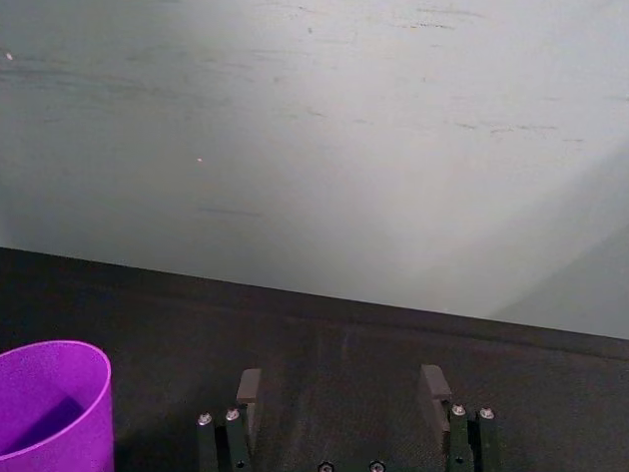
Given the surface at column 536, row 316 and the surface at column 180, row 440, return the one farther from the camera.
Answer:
The surface at column 536, row 316 is the farther one.
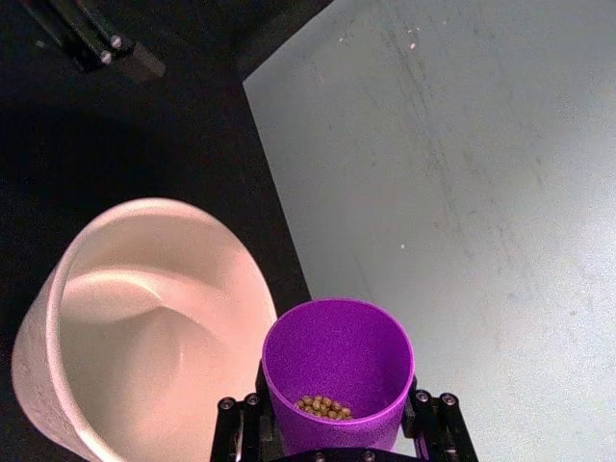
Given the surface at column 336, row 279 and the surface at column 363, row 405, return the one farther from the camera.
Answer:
The surface at column 336, row 279 is the farther one.
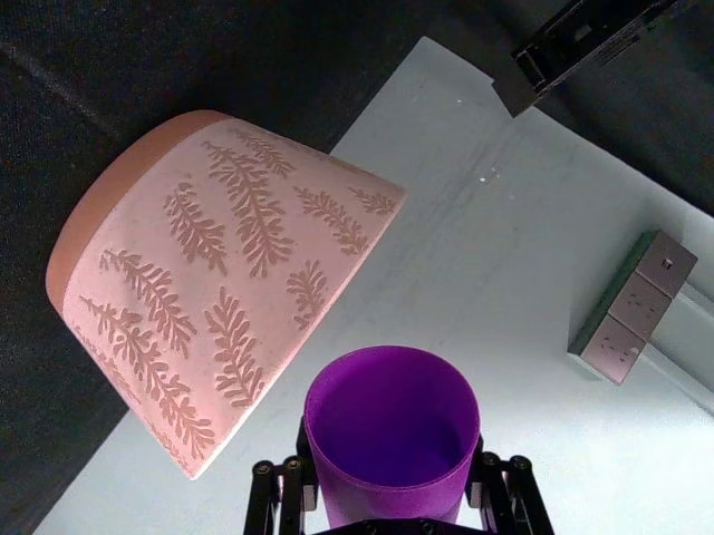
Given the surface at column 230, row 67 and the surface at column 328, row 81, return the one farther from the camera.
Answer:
The surface at column 328, row 81 is the farther one.
